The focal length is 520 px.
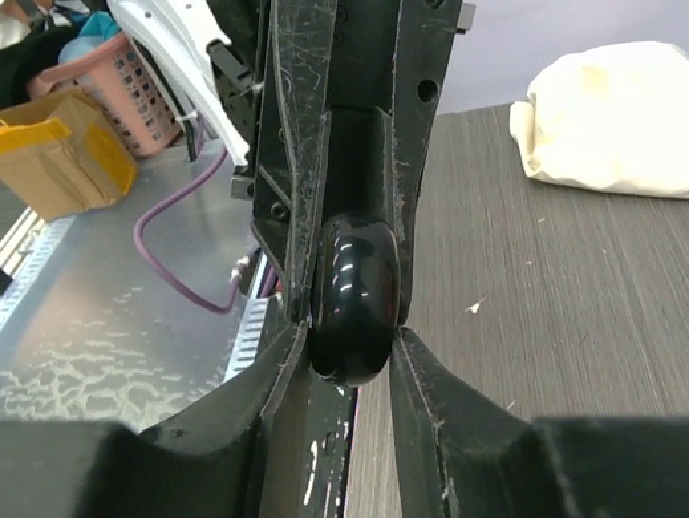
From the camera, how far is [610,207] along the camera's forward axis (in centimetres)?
49.2

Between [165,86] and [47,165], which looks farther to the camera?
[165,86]

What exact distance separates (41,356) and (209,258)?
21.2 centimetres

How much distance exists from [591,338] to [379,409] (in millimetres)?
179

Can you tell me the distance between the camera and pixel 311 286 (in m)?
0.145

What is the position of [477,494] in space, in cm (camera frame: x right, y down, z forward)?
(1.2, 2.2, 4.8)

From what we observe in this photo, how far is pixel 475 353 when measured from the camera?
42.8 cm

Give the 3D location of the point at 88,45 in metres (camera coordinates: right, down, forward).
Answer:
(-0.352, -0.292, 0.727)

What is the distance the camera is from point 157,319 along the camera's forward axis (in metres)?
0.570

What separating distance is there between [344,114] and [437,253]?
335 millimetres

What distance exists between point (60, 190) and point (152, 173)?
0.417 ft

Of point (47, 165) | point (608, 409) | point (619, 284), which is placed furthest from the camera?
point (47, 165)

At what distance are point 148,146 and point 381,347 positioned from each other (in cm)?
77.8

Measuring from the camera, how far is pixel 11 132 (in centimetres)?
67.4

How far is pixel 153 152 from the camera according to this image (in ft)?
2.708

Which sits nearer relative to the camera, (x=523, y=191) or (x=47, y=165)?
(x=523, y=191)

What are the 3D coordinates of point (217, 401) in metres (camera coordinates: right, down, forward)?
(-0.022, 0.025, 0.090)

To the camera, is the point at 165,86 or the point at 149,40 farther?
the point at 165,86

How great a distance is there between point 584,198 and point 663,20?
0.971 feet

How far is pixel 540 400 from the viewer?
383 millimetres

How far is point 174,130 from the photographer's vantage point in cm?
83.3

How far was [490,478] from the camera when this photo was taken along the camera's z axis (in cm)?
4.5

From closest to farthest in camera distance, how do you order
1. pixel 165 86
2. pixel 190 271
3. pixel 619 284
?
pixel 619 284 → pixel 190 271 → pixel 165 86
